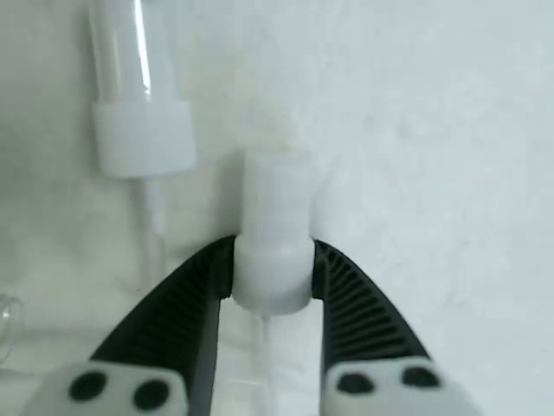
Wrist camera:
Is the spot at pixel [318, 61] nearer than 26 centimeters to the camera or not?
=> yes
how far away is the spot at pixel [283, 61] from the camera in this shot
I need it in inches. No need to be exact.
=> About 5 inches from the camera.
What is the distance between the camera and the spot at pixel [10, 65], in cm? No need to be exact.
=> It's 11 centimeters away.
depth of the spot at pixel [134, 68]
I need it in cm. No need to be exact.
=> It's roughly 11 centimeters from the lens.
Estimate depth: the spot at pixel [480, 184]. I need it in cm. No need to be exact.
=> Somewhere near 14 centimeters.
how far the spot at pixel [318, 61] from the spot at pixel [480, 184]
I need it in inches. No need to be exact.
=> Estimated: 3 inches.
